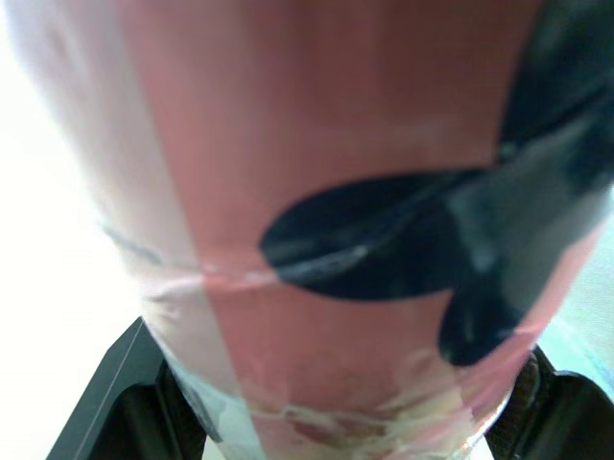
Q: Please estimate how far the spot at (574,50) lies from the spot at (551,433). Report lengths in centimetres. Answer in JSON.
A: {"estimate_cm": 6.0}
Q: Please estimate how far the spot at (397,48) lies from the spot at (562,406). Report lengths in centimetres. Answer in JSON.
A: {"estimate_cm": 6.1}
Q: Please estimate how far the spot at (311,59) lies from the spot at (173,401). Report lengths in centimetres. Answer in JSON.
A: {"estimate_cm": 5.8}
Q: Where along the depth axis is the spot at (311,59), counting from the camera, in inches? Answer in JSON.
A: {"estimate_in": 1.7}
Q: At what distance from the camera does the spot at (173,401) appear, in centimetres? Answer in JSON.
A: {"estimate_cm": 6.4}
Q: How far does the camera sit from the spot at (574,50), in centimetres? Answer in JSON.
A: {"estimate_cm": 5.0}
